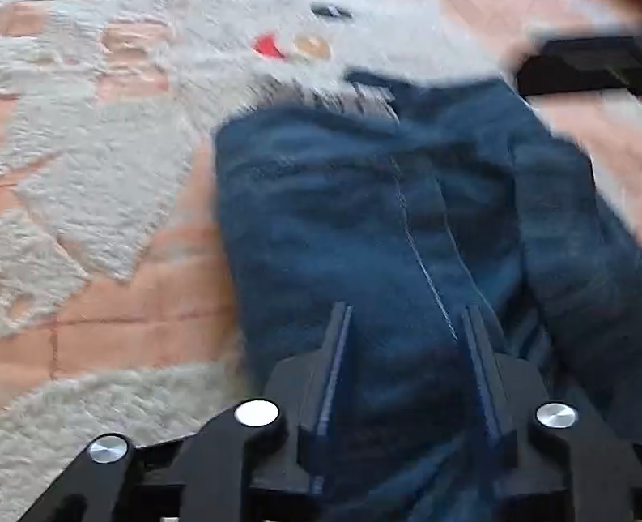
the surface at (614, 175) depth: 10.8 inches.
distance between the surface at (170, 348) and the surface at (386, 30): 11.5 inches.
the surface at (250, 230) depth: 6.5 inches.
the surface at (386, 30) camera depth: 13.8 inches.
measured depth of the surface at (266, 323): 5.9 inches.
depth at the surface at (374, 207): 6.7 inches.
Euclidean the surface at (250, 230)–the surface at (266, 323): 1.3 inches.
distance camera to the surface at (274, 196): 6.7 inches.
